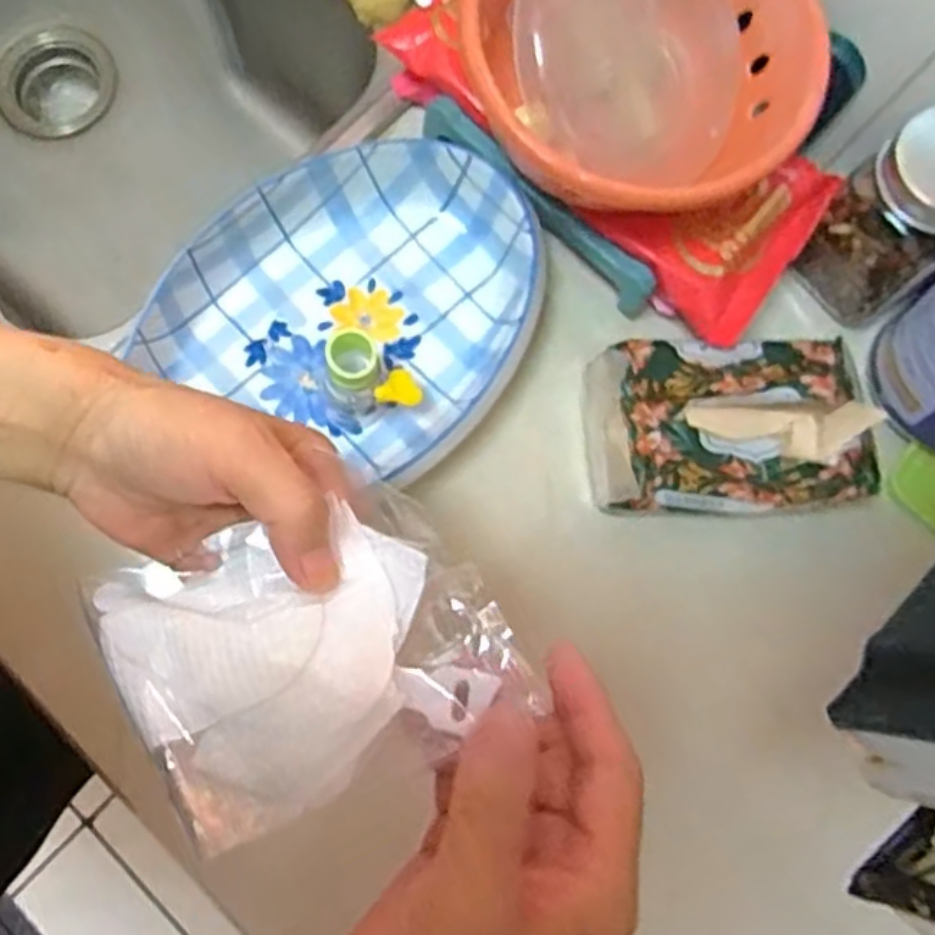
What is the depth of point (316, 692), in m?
0.27
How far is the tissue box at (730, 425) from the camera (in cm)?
46.5
